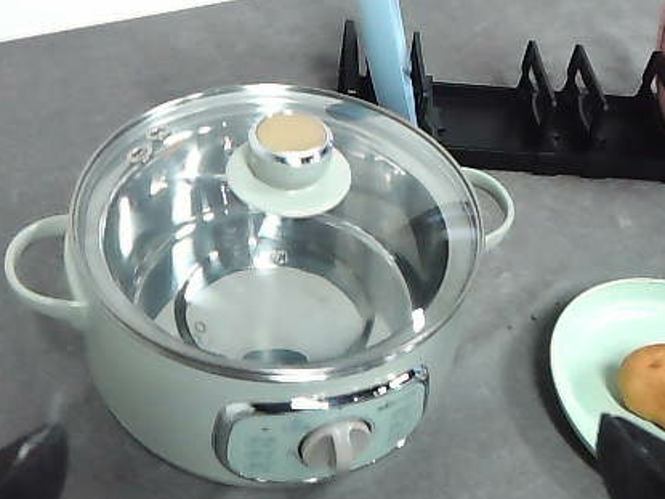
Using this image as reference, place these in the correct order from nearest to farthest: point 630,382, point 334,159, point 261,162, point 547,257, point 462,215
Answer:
point 261,162 → point 334,159 → point 462,215 → point 630,382 → point 547,257

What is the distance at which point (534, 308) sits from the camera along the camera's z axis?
583 millimetres

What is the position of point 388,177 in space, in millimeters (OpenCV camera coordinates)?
(40, -51, 517)

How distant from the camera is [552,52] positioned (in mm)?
859

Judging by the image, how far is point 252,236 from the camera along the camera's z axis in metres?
0.53

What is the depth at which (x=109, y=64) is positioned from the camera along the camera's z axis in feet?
2.50

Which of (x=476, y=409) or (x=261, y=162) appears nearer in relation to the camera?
(x=261, y=162)

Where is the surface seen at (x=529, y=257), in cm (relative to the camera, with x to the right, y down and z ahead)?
(17.0, 0.7, 62.4)

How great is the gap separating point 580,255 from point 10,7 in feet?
2.00

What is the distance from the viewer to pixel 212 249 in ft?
1.75

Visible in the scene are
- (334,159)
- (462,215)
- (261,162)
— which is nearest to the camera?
(261,162)

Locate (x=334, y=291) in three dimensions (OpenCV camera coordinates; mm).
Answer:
(1, 31, 531)

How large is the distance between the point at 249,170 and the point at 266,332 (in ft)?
0.45

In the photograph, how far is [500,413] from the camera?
0.51 metres

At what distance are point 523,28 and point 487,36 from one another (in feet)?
0.18

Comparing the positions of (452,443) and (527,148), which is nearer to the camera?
(452,443)

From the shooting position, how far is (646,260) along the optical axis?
63.4 centimetres

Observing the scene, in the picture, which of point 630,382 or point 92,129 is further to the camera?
point 92,129

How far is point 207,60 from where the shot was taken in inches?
30.79

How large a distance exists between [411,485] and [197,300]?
192mm

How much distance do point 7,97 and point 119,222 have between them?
1.163 feet

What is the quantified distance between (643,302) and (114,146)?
16.47 inches

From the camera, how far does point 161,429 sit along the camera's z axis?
0.41m
